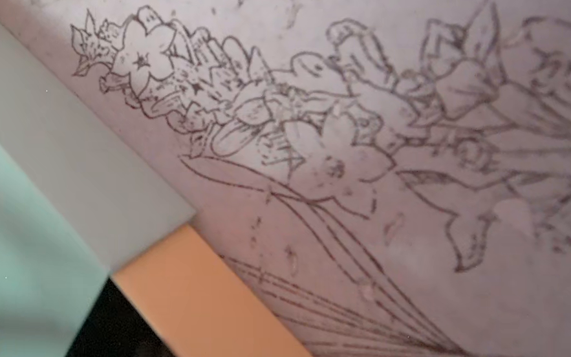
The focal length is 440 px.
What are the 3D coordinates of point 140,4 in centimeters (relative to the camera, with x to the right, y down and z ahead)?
(-3.7, -4.3, 10.5)

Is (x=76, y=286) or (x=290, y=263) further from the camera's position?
(x=290, y=263)

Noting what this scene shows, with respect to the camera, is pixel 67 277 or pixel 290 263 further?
pixel 290 263

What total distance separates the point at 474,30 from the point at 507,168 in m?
0.024

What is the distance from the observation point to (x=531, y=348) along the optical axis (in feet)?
0.326

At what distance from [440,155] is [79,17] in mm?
96

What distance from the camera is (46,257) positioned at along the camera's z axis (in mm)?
88

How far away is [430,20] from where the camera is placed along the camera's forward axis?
8.9 centimetres

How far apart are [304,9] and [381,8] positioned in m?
0.015

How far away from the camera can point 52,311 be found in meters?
0.091

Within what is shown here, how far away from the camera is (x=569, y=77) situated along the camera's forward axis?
86 millimetres

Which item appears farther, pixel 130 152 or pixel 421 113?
pixel 130 152

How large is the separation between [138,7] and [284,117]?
4.7cm

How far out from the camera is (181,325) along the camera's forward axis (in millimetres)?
90

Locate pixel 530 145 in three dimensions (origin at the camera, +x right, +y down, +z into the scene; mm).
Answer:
(40, -6, 90)

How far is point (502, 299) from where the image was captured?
98 mm

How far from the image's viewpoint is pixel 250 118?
10.4cm

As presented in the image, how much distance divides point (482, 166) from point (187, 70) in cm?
6.4

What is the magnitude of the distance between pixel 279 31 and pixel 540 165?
0.168ft

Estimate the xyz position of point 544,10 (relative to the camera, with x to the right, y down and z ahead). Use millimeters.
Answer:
(41, -27, 84)

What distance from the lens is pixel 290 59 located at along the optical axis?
98 millimetres
